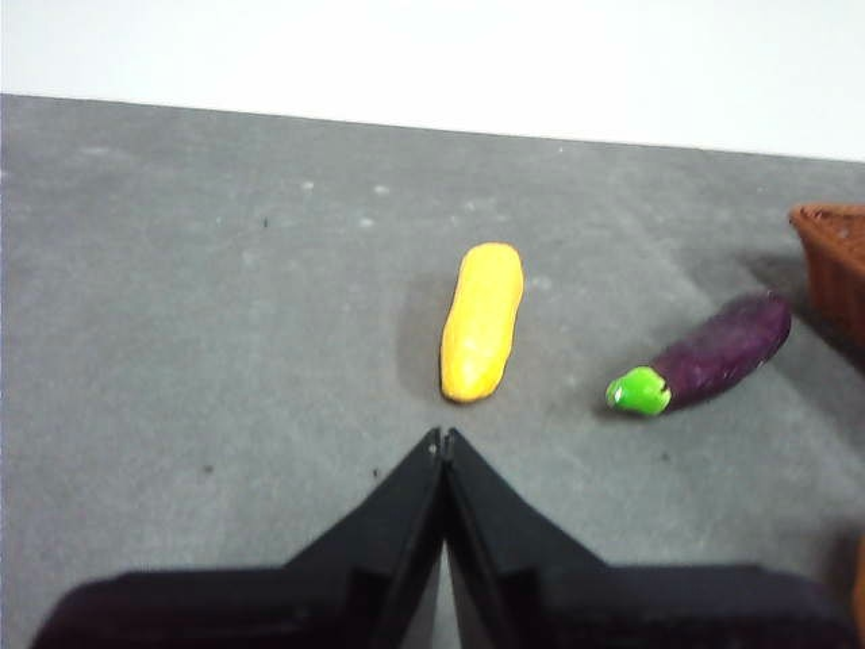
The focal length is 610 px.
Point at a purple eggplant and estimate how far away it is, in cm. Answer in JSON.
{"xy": [708, 354], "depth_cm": 33.8}
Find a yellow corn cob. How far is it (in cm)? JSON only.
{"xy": [481, 321], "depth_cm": 32.9}
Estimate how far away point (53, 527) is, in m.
0.233
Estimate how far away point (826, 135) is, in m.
0.808
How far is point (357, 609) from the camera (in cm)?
5.9
